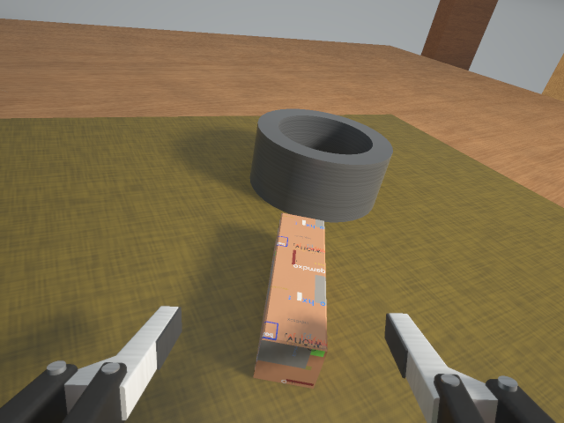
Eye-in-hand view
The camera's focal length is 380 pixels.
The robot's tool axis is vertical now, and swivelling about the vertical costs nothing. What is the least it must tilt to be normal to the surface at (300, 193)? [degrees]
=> 90
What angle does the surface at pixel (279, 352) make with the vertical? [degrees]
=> 0
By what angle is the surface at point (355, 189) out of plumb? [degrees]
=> 0
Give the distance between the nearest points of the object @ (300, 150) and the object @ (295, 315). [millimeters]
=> 40
